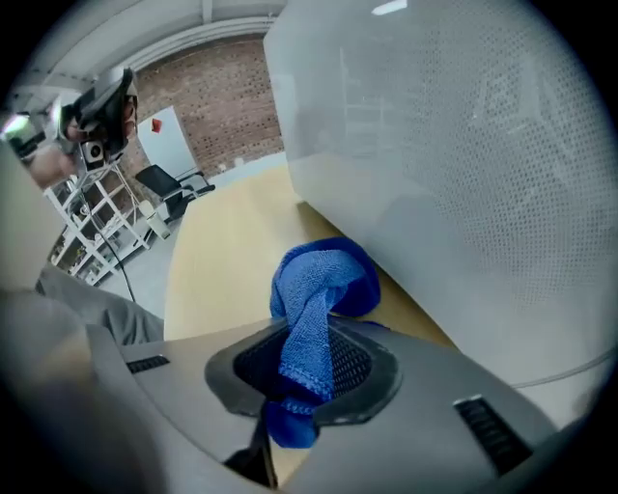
Pixel (227,137) appears at a camera distance of 1.95 m.
Pixel (285,173) is at a depth of 0.43 m.
Pixel (216,183) sits 2.35 m from the camera.
For pixel (274,124) versus pixel (262,207), closer to the camera is pixel (262,207).
The z-distance from the camera to pixel (271,126) is 2.17 m.
In camera coordinates, pixel (237,135) has a depth of 2.01 m.
